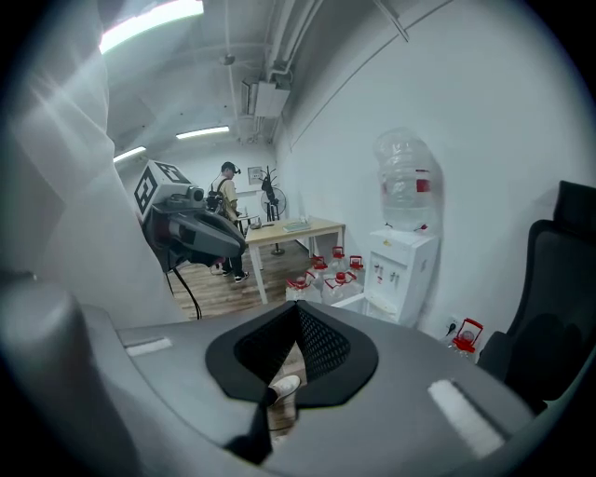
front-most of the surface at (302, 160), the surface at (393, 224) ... the surface at (393, 224)
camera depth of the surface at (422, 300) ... 25in
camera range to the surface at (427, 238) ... 21in
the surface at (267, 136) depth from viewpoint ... 161in
